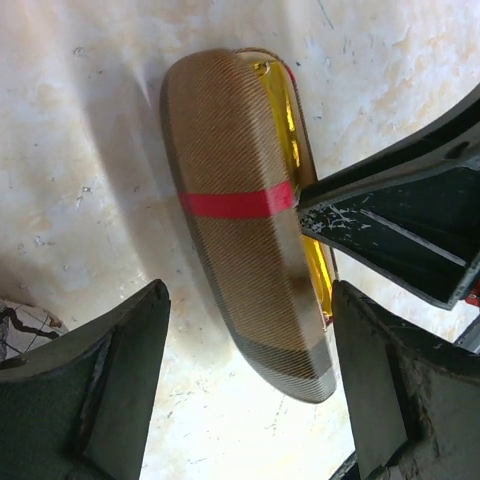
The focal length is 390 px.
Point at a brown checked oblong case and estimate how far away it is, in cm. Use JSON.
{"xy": [219, 127], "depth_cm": 13.4}
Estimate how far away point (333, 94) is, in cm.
24.7
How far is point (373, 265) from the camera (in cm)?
17.5
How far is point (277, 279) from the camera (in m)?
0.148
